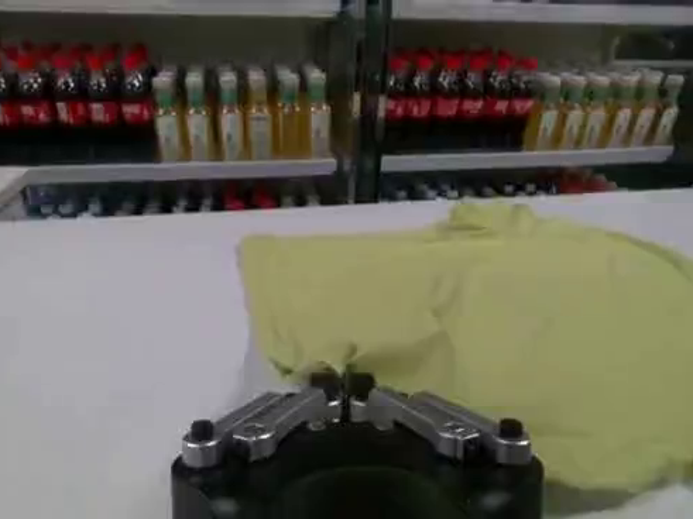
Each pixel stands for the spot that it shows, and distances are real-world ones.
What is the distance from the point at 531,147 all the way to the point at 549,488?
1.19 metres

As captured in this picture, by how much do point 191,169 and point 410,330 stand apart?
0.84 metres

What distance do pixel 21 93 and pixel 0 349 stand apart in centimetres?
84.9

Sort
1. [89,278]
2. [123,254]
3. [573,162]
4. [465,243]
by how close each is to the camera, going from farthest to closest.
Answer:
[573,162], [465,243], [123,254], [89,278]

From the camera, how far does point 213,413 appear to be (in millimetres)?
319

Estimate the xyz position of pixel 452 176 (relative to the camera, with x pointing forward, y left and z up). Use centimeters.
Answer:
(147.6, -32.4, 25.6)

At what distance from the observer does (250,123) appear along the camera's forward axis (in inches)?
43.58

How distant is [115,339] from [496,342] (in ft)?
1.09

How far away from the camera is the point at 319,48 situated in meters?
1.28

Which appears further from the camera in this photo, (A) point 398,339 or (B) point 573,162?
(B) point 573,162

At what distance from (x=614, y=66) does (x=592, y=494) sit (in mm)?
1555

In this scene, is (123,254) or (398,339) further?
(123,254)

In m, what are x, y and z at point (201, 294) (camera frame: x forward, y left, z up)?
(0.459, 0.147, -0.035)

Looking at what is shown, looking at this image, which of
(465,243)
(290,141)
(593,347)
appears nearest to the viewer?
(593,347)

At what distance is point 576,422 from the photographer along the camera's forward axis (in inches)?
13.30

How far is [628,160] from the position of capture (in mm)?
1392

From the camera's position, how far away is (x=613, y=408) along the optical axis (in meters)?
0.35

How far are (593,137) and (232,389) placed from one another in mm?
1342

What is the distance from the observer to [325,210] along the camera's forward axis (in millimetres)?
679

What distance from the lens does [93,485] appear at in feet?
0.85

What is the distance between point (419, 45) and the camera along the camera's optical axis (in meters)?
1.41

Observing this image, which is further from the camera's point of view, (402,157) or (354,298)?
(402,157)

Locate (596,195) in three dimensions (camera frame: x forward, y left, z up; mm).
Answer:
(809, -416, 107)
